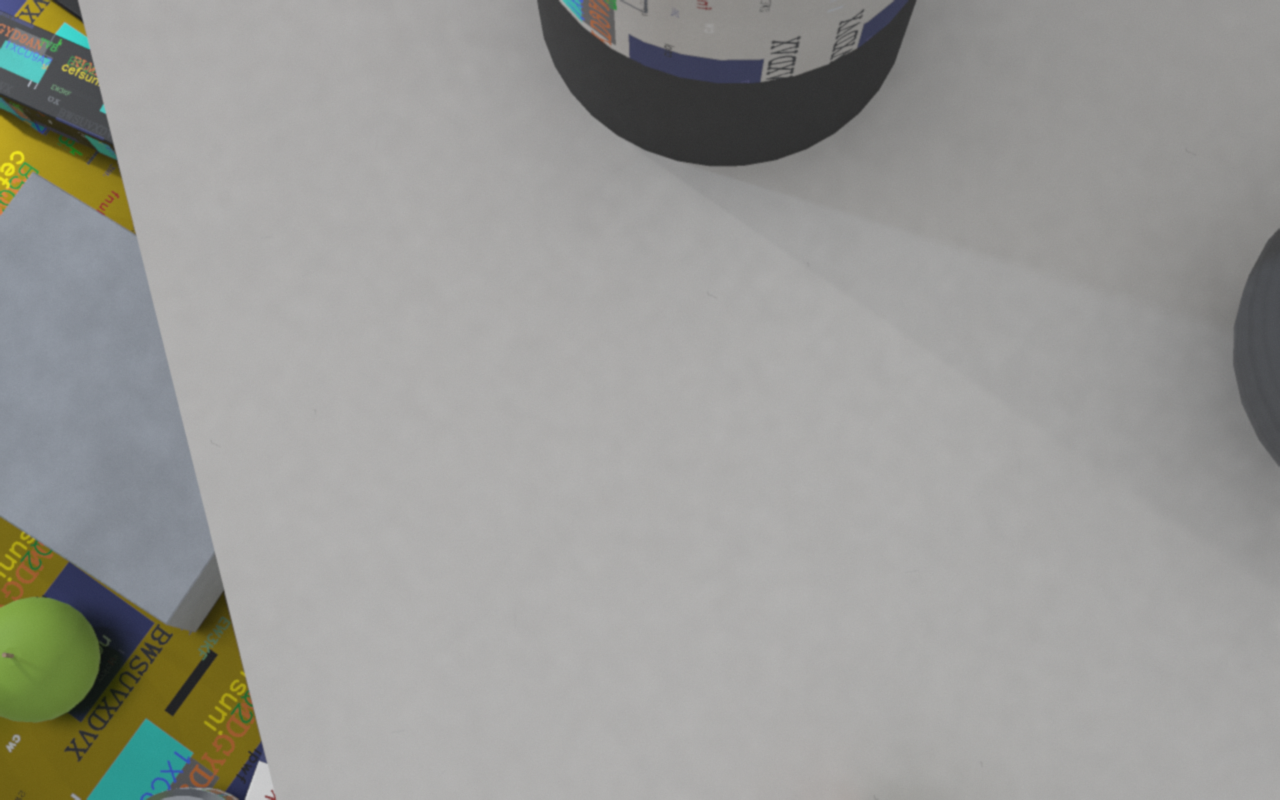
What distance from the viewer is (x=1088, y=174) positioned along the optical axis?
31.1cm

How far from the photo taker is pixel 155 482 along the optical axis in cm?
87.6

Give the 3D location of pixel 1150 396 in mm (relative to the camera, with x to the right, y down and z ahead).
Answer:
(98, -1, 301)

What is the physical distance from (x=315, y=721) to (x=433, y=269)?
3.51 inches

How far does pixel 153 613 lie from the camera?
0.860 m

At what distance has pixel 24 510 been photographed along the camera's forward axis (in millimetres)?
873

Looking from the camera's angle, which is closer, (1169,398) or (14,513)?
(1169,398)

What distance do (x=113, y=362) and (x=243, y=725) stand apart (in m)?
0.221

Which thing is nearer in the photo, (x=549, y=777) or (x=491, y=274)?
(x=549, y=777)

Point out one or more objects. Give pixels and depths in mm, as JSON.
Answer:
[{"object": "box", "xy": [95, 410], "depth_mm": 886}]

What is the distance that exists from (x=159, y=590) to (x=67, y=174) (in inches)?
11.27

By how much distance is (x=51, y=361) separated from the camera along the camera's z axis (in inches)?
35.13

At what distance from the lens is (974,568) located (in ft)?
0.964

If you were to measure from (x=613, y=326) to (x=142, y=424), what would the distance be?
0.642 metres

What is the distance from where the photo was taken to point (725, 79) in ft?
0.891

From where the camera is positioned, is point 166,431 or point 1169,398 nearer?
point 1169,398

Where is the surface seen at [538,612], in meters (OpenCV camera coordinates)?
(-0.019, 0.040, 0.293)

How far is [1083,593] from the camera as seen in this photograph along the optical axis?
29.3 cm
